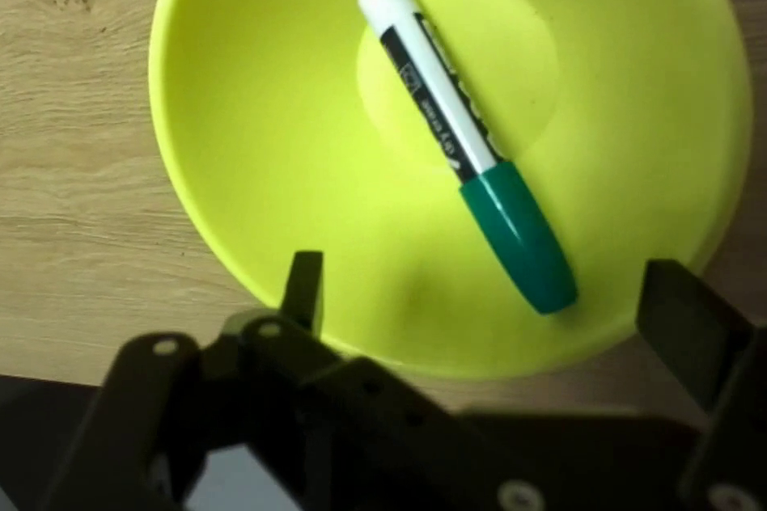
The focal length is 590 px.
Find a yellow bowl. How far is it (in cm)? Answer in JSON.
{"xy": [240, 130], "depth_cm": 21.8}
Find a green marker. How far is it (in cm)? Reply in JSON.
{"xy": [465, 139], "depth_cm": 21.4}
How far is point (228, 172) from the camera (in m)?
0.215
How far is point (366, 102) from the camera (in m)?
0.240
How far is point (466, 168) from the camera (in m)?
0.216
